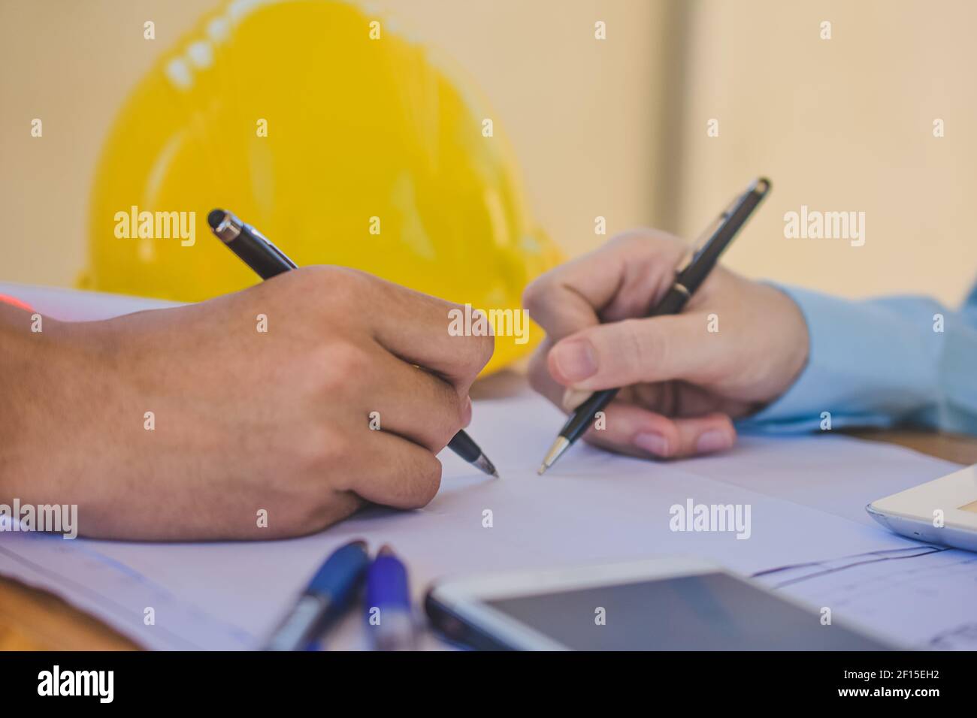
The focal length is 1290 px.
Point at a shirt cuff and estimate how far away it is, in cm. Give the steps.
Location: (855, 366)
Endpoints: (738, 424), (931, 328)
Apparent span = √((931 − 738)² + (424 − 328)²) = 216 px
Physical span ≈ 9.0 cm
Distance from the camera = focal length × physical span / apparent span = 1290 × 9.0 / 216 = 53.8 cm
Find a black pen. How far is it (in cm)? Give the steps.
Location: (668, 303)
Endpoints: (539, 473), (765, 179)
Apparent span = √((765 − 539)² + (473 − 179)²) = 371 px
Physical span ≈ 13.9 cm
Distance from the camera = focal length × physical span / apparent span = 1290 × 13.9 / 371 = 48.3 cm
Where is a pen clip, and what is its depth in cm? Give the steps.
Location: (709, 233)
Endpoints: (675, 273), (751, 185)
Apparent span = √((751 − 675)² + (273 − 185)²) = 116 px
Physical span ≈ 4.4 cm
Distance from the camera = focal length × physical span / apparent span = 1290 × 4.4 / 116 = 48.9 cm
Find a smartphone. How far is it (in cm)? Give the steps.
Location: (632, 611)
Endpoints: (425, 604), (890, 647)
Apparent span = √((890 − 425)² + (647 − 604)²) = 467 px
Physical span ≈ 11.2 cm
Distance from the camera = focal length × physical span / apparent span = 1290 × 11.2 / 467 = 30.9 cm
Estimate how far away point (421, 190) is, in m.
0.59
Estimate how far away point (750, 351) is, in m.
0.49
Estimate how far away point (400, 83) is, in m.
0.60
